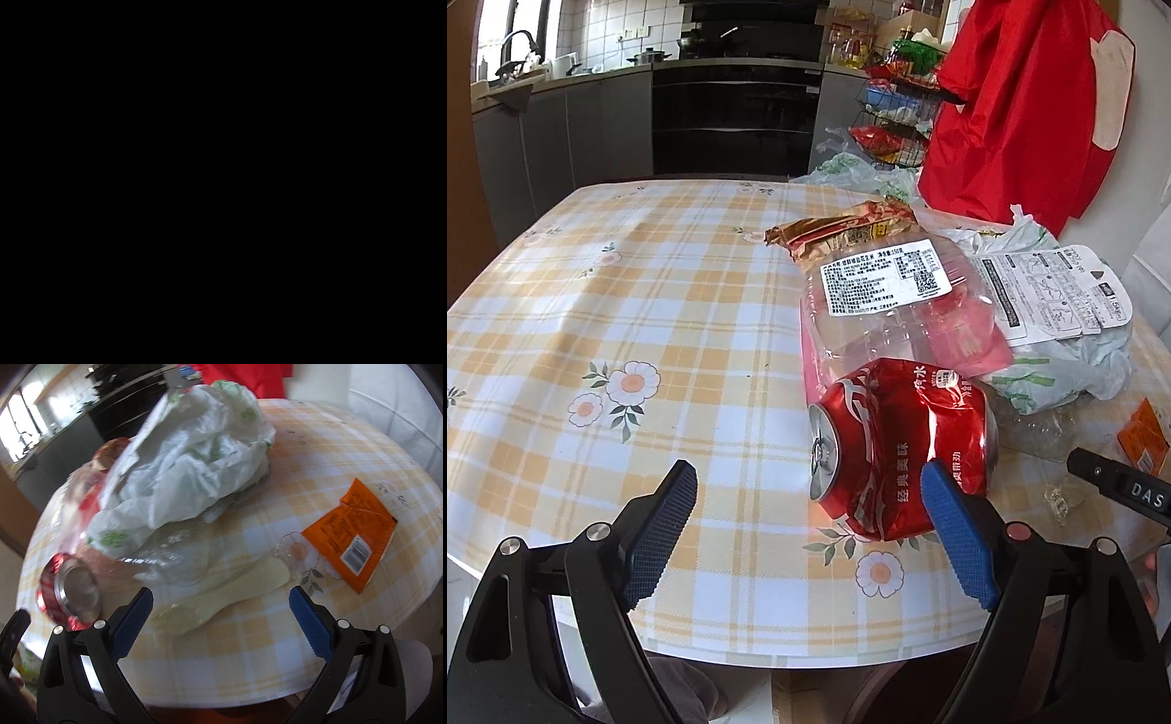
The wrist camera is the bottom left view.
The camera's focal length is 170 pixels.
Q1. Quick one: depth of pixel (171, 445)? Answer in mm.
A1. 91 millimeters.

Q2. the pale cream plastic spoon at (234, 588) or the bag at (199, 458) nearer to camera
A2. The bag.

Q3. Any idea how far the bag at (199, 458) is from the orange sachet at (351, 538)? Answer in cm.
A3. 15.0 centimeters.

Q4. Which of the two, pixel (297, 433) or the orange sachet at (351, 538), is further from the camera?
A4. Pixel (297, 433).

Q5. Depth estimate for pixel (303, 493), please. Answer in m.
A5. 0.170 meters.

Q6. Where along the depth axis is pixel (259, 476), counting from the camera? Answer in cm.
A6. 13.2 centimeters.

